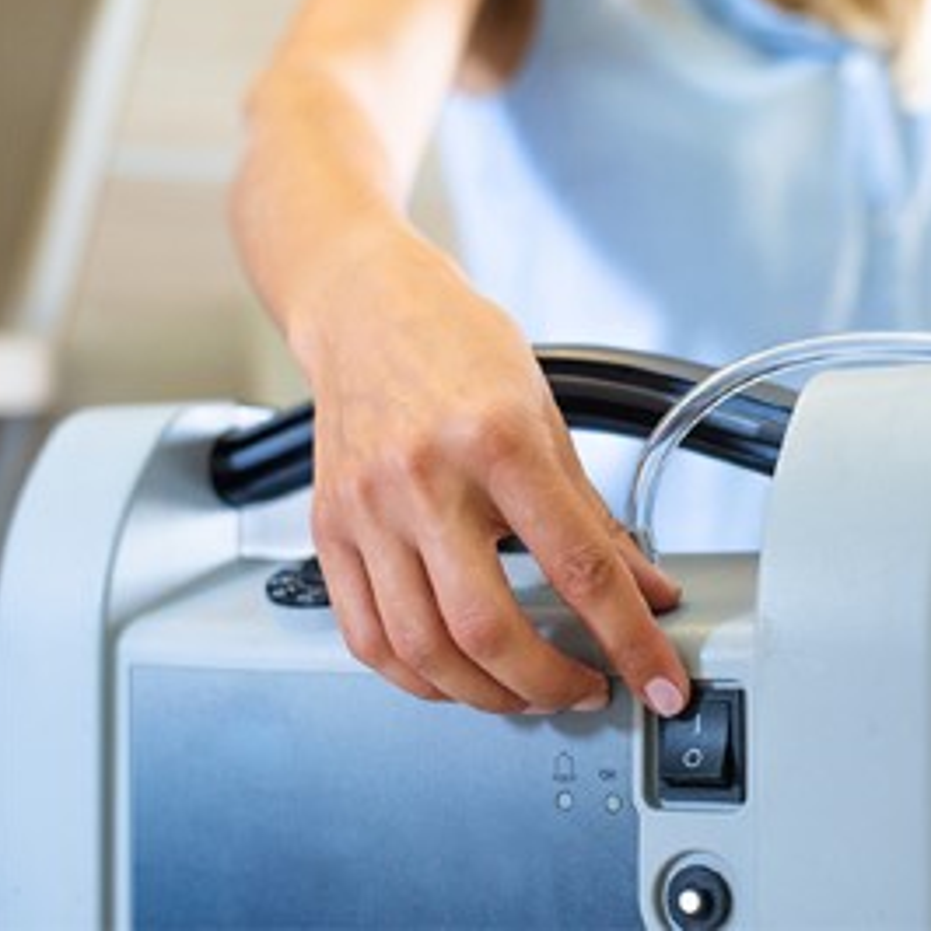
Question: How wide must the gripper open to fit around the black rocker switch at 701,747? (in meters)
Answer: 0.023 m.

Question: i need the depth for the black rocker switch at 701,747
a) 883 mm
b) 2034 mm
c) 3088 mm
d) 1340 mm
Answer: a

